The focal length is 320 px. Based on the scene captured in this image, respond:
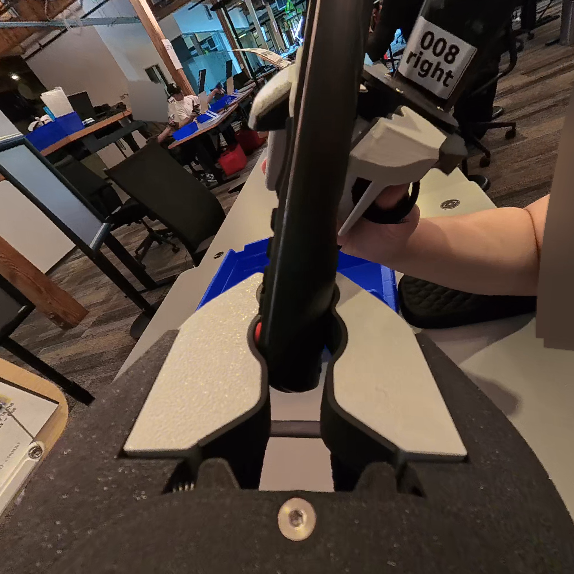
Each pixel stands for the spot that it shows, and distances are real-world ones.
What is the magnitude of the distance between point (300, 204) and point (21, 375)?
1.452ft

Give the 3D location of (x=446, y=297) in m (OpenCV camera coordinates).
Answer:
(0.214, 0.015, 0.411)

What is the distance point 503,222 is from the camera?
1.071 feet

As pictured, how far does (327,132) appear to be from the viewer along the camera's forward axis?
3.49 inches

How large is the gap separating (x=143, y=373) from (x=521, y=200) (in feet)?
6.71

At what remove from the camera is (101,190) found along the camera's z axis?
9.752 feet

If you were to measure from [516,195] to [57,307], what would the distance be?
3.41 meters

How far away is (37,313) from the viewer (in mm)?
3667

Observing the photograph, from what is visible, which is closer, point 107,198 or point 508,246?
point 508,246

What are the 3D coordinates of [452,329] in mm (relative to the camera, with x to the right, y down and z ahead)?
(216, 56, 397)

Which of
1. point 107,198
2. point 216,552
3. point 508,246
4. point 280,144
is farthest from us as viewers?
point 107,198

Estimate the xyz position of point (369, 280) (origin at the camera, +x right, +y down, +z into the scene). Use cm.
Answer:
(14.3, -1.0, 53.5)

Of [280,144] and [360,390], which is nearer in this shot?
[360,390]

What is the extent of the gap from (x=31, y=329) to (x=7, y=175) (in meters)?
3.28

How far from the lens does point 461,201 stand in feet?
1.97

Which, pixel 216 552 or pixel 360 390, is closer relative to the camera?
pixel 216 552

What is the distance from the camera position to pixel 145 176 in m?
1.38

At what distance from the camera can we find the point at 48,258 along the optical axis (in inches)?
190.31

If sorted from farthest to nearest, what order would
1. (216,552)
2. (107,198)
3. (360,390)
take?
(107,198), (360,390), (216,552)

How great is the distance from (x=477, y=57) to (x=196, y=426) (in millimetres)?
235

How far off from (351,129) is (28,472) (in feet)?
1.41

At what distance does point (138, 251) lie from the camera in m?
3.49

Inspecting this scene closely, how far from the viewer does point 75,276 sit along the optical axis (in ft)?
13.68
